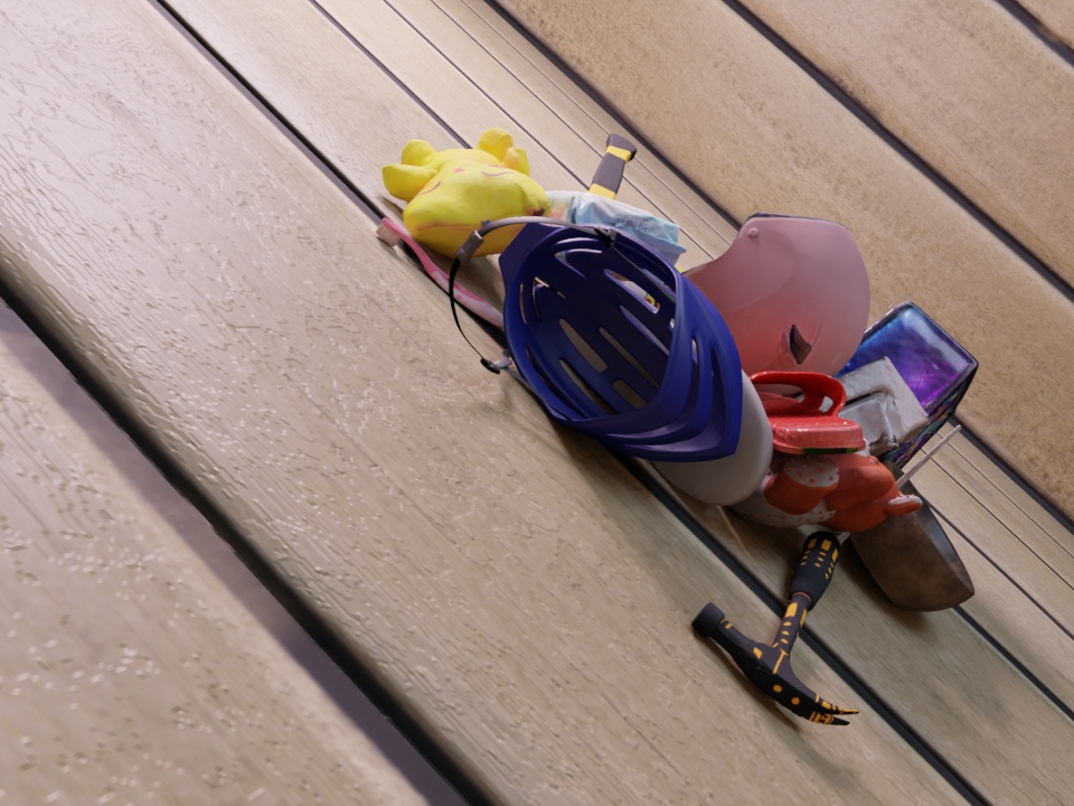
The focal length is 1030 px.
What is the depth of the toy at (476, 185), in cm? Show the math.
Edge pixels: (387, 192), (545, 192)
Physical span parallel to the image plane ≈ 14.5 cm
Span in pixels = 545 - 387 = 158 px
Distance from the camera = focal length * physical span / span in pixels = 1030 * 14.5 / 158 = 94.5 cm
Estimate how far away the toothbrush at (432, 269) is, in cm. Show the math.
Edge pixels: (380, 224), (503, 323)
Physical span parallel to the image plane ≈ 13.1 cm
Span in pixels = sqrt((503 - 380)^2 + (323 - 224)^2) = 158 px
Distance from the camera = focal length * physical span / span in pixels = 1030 * 13.1 / 158 = 85.4 cm
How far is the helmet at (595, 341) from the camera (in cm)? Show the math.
Edge pixels: (505, 339), (734, 339)
Physical span parallel to the image plane ≈ 16.9 cm
Span in pixels = 734 - 505 = 229 px
Distance from the camera = focal length * physical span / span in pixels = 1030 * 16.9 / 229 = 76.0 cm
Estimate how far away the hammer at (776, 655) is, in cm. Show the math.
Edge pixels: (819, 531), (819, 723)
Physical span parallel to the image plane ≈ 15.0 cm
Span in pixels = 723 - 531 = 192 px
Distance from the camera = focal length * physical span / span in pixels = 1030 * 15.0 / 192 = 80.5 cm
